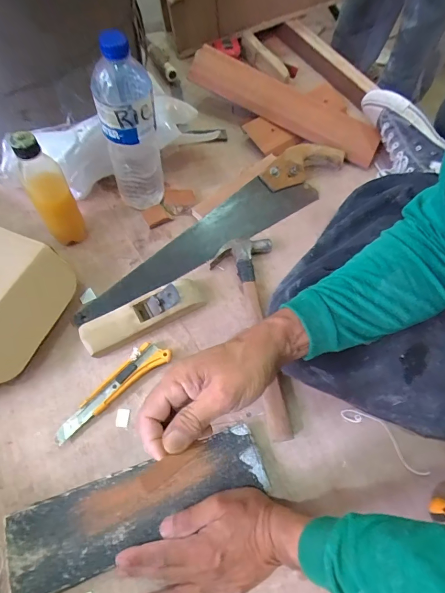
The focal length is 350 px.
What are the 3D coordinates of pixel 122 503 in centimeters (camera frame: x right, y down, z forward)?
(-11.6, 24.0, 40.6)

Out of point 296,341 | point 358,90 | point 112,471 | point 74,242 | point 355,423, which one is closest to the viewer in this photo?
point 296,341

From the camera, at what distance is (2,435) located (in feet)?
1.453

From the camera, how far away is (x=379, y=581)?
0.263 meters

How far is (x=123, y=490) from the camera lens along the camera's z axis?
0.412m

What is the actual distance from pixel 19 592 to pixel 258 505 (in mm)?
261

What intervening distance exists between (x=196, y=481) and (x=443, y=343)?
13.18 inches

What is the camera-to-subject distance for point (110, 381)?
47.1 centimetres

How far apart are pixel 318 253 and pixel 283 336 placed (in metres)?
0.247

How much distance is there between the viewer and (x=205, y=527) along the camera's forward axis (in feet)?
1.241

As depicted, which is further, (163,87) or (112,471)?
(163,87)

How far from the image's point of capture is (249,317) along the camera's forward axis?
0.536 m

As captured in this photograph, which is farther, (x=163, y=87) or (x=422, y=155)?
(x=163, y=87)

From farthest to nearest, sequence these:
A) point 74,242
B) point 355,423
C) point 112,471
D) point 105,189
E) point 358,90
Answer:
1. point 358,90
2. point 105,189
3. point 74,242
4. point 355,423
5. point 112,471

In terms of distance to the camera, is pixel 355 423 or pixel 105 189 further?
pixel 105 189

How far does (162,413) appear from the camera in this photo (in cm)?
30.2

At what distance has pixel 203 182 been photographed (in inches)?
25.38

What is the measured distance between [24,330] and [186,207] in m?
0.325

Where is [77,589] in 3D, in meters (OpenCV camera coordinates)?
(-0.158, 0.320, 0.382)

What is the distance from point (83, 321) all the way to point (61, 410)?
126 millimetres

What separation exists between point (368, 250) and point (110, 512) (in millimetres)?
417

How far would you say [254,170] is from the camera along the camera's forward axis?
66.1cm

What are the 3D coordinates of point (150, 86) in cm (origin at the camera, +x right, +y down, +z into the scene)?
(-10.1, -29.2, 48.7)
